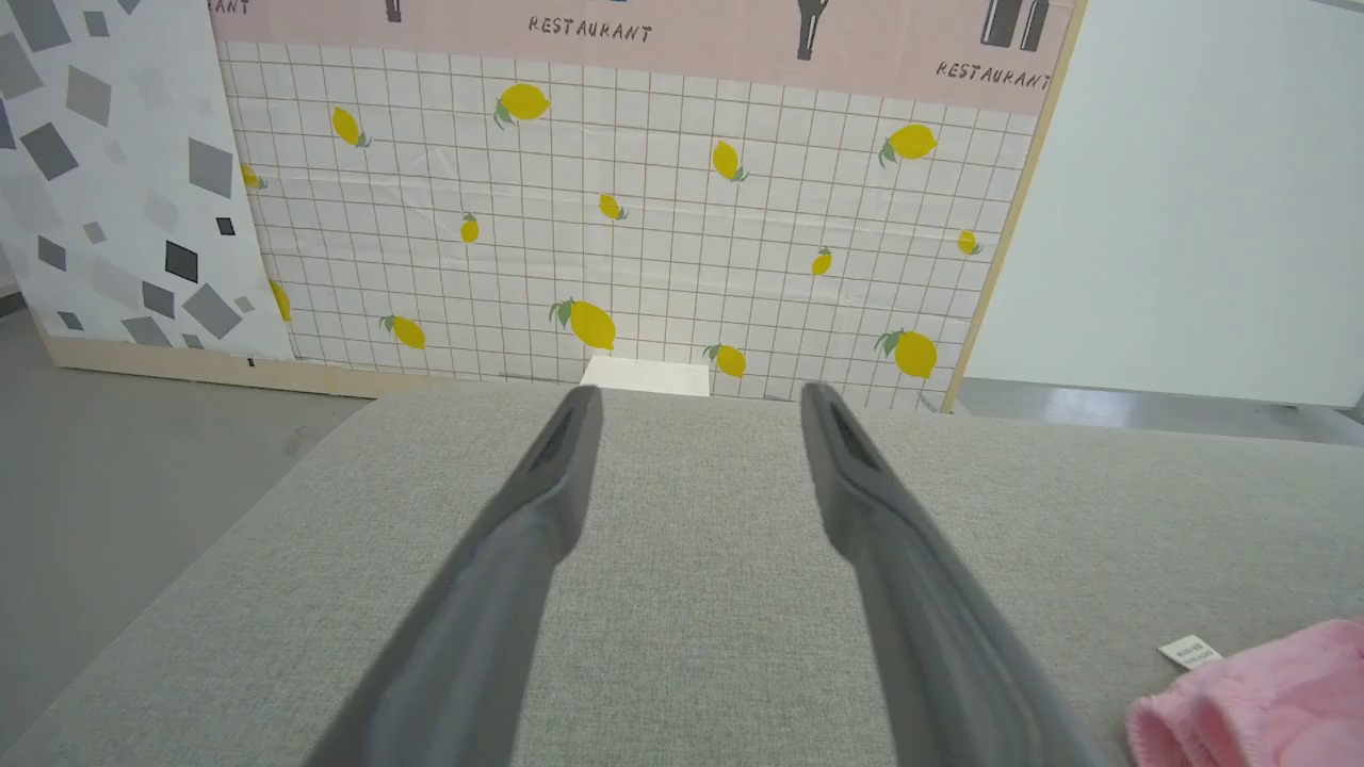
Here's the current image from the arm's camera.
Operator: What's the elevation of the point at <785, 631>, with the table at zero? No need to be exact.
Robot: Its height is 0 millimetres.
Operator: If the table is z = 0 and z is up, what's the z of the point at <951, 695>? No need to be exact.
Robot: It's 159 millimetres up.
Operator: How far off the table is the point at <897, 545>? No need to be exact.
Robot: Its height is 161 millimetres.
